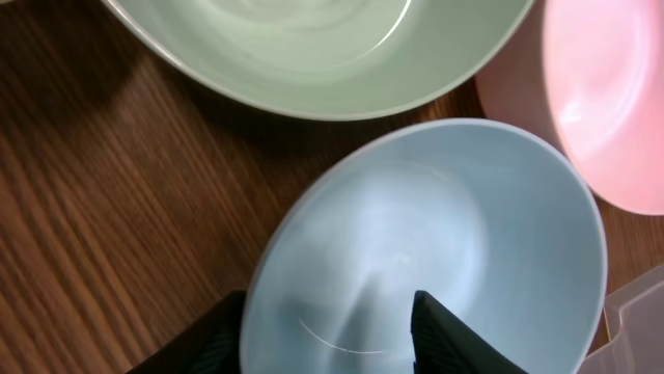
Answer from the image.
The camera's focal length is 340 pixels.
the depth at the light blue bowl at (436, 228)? 13 centimetres.
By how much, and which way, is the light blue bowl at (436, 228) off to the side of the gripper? 4 centimetres to the right.
